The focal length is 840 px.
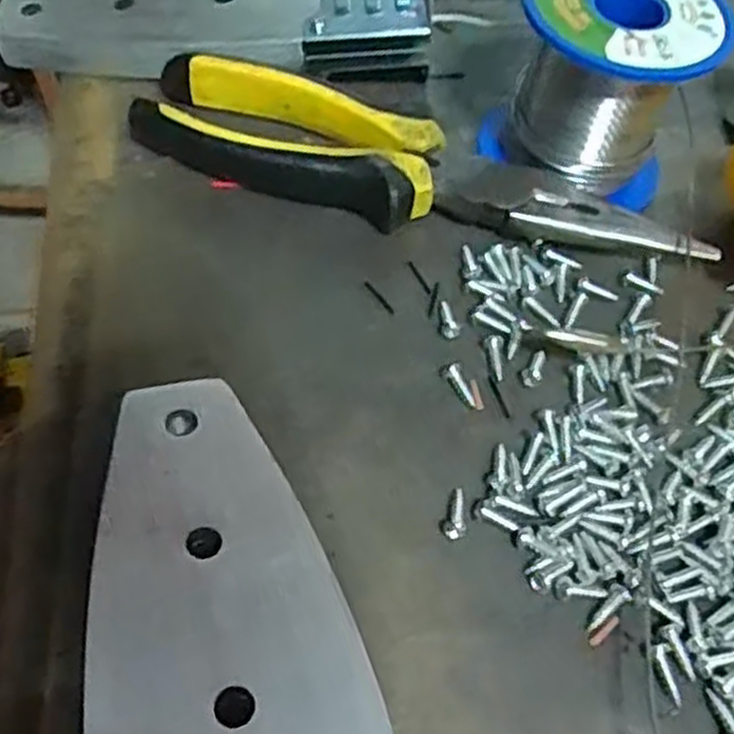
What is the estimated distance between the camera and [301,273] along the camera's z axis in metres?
0.267

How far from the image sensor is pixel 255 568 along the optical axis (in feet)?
0.627

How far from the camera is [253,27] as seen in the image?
30.6cm

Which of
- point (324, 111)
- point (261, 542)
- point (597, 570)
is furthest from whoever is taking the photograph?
point (324, 111)

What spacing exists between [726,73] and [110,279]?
260 mm

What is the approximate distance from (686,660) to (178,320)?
0.544 feet

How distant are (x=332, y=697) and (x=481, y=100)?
0.239m

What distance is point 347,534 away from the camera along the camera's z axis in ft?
0.722

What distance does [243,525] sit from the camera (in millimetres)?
196

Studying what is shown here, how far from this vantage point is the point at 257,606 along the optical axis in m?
0.186

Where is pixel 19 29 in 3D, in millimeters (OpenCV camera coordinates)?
(-127, -123, 305)

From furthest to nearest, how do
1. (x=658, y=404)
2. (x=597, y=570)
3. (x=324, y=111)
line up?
(x=324, y=111), (x=658, y=404), (x=597, y=570)

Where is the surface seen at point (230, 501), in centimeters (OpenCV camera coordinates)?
(-3.3, 3.2, 20.0)

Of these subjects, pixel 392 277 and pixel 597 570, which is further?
pixel 392 277

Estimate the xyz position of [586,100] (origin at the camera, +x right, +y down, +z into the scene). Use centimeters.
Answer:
(7.1, -8.6, 27.3)

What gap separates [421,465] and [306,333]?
5.5 centimetres

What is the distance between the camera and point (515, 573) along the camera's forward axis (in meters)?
0.217

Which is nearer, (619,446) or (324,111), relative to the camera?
(619,446)

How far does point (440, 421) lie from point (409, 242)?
0.069 metres

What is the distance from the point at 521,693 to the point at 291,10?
0.243 meters

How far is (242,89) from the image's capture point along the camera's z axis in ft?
0.973

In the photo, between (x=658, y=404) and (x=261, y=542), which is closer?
(x=261, y=542)

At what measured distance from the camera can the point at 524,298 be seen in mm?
267
